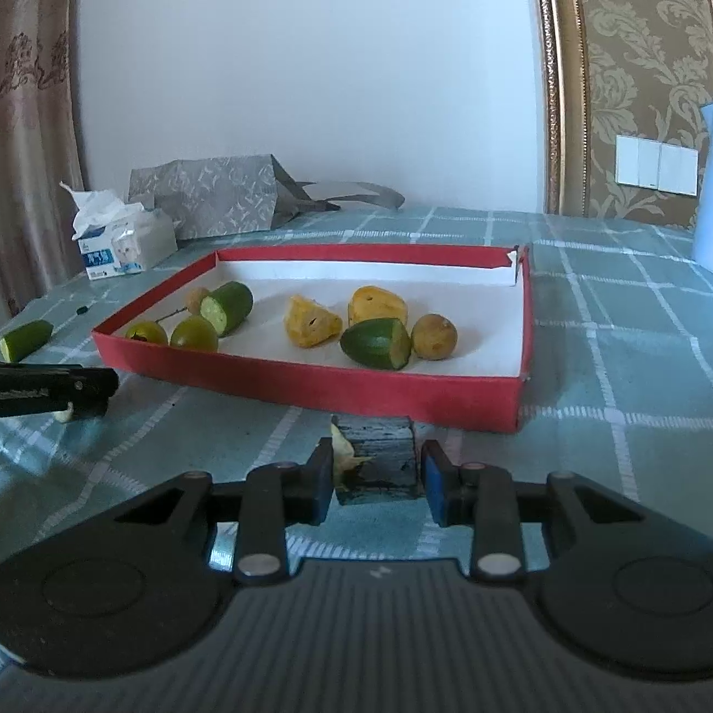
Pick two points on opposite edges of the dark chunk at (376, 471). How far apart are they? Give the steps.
True span ≈ 2.8 cm
Edges: (373, 417), (379, 501)
Span in the image = sqrt((379 - 373)^2 + (501 - 417)^2) = 84 px
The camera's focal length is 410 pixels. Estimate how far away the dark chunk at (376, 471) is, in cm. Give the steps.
Distance from the camera = focal length * true span / span in the image = 410 * 2.8 / 84 = 13.7 cm
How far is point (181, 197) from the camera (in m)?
0.568
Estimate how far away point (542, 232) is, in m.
0.495
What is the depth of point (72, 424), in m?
0.223
